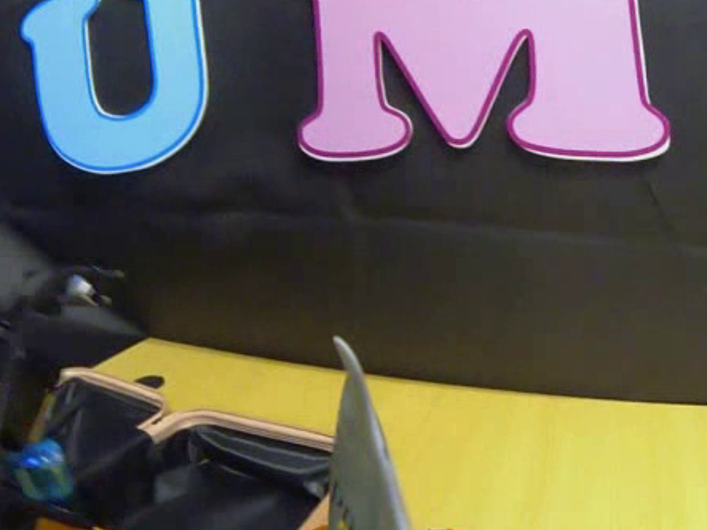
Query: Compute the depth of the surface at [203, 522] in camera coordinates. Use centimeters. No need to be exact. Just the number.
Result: 40
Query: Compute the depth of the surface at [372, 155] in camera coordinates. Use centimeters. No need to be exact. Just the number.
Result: 52
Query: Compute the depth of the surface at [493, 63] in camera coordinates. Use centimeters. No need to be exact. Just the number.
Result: 44
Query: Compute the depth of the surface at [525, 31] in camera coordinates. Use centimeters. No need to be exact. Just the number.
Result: 41
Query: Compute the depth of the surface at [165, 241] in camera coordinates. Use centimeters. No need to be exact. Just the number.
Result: 67
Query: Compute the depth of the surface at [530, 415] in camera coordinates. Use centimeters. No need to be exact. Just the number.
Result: 56
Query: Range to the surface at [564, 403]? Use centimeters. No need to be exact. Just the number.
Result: 58
